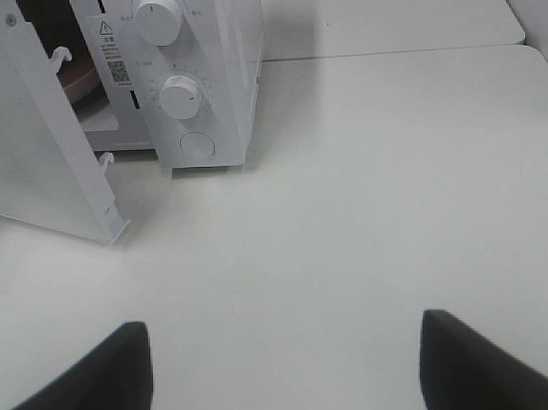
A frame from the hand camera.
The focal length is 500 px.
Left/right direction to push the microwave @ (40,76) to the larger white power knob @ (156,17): right.
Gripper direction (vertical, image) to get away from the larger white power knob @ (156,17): down.
